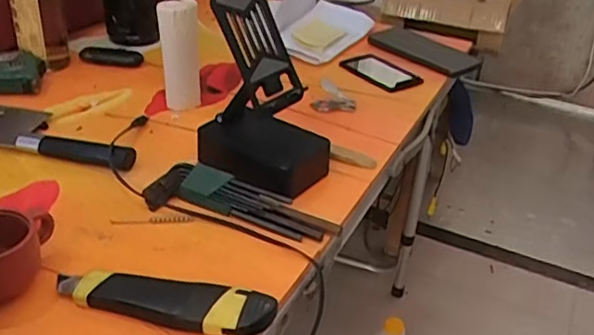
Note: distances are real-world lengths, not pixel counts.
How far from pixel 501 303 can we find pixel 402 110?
0.670 metres

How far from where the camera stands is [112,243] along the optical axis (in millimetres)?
487

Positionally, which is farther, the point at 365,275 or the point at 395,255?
the point at 395,255

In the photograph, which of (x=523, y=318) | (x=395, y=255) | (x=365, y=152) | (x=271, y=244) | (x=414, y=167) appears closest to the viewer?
(x=271, y=244)

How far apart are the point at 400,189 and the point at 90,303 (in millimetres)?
779

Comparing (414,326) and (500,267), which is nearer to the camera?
(414,326)

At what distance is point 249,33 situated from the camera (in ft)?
1.772

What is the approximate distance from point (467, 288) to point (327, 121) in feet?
2.350

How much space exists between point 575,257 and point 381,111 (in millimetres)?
948

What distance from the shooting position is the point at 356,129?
692 mm

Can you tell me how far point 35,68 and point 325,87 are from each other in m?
0.343

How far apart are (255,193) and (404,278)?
2.579 ft

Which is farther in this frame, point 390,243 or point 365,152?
point 390,243

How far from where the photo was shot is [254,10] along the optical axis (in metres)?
0.552

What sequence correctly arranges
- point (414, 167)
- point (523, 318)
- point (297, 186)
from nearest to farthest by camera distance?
point (297, 186) < point (414, 167) < point (523, 318)

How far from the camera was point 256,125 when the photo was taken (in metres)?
0.595

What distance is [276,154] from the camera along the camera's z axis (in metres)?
0.553

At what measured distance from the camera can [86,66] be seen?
78.2 cm

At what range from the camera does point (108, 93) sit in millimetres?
727

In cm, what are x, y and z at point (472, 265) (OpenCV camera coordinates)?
(38.9, 21.7, 132.4)

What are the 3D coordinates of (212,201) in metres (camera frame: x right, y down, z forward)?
(-0.077, 0.031, 0.541)

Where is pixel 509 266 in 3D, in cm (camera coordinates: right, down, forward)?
(46.8, 21.9, 131.5)

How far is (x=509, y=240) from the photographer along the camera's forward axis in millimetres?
1442
